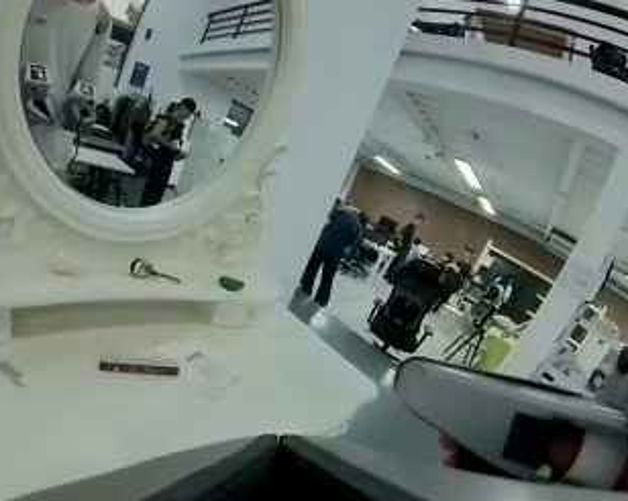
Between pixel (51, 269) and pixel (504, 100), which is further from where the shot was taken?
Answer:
Pixel (504, 100)
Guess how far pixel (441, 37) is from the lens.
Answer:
About 8.5 feet
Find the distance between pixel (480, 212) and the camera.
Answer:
About 17.7 feet
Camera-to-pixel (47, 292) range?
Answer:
About 1.1 feet
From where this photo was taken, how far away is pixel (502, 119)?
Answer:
About 9.0 feet
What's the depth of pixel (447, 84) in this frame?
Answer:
About 8.7 feet
